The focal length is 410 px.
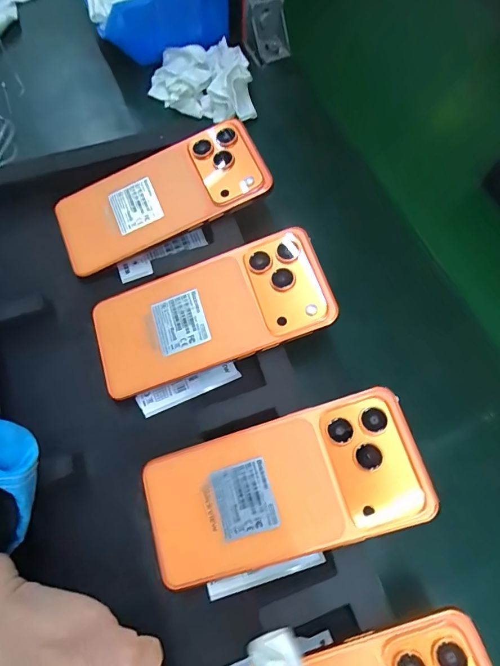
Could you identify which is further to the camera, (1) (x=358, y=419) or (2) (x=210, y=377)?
(2) (x=210, y=377)

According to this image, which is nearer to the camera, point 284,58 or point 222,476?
point 222,476

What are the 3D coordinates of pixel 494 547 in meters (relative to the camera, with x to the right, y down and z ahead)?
(0.162, 0.141, 0.273)

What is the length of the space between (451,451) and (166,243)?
0.255 meters

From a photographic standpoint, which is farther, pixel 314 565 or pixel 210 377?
pixel 210 377

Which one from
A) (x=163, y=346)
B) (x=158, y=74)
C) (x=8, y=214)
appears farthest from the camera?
(x=158, y=74)

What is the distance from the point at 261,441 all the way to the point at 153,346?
3.87 inches

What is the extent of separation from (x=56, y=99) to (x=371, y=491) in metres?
0.451

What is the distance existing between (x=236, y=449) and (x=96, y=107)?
397 mm

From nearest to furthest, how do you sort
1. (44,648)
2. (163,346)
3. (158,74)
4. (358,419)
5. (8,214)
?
(44,648), (358,419), (163,346), (8,214), (158,74)

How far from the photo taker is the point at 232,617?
247 millimetres

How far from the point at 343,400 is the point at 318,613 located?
118 millimetres

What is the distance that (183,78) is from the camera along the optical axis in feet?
1.207

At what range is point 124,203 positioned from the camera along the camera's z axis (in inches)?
12.58

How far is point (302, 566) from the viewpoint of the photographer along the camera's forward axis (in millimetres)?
254

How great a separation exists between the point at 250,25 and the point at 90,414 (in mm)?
384

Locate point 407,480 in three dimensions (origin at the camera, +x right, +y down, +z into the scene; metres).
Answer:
(0.087, 0.082, 0.229)

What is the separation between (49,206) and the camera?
0.331m

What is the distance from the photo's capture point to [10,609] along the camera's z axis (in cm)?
18.9

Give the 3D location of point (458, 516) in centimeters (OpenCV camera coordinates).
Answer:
(14.0, 12.4, 27.9)

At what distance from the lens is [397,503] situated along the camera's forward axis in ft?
0.752

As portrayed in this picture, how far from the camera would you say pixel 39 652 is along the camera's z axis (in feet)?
0.591

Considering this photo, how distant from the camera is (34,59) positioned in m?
0.332
